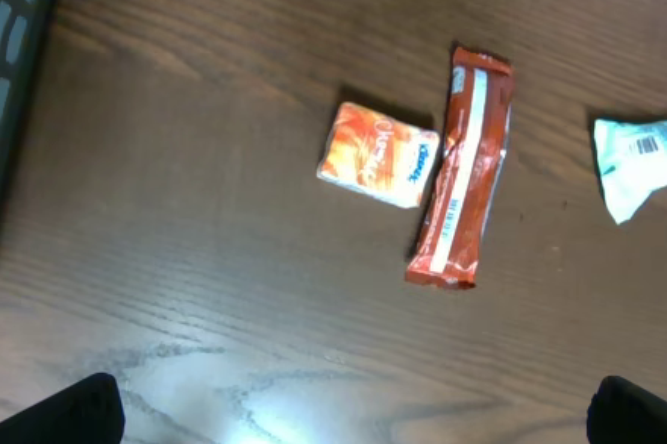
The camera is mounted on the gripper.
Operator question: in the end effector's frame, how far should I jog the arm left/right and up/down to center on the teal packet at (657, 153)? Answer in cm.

Right 22.6cm, down 3.7cm.

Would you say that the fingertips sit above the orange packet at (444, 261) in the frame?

No.

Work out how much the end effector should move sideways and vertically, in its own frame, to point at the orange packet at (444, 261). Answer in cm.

Right 6.5cm, down 10.1cm.

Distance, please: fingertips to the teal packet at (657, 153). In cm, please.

About 36.3cm.

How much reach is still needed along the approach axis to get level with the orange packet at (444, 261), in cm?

About 23.3cm.

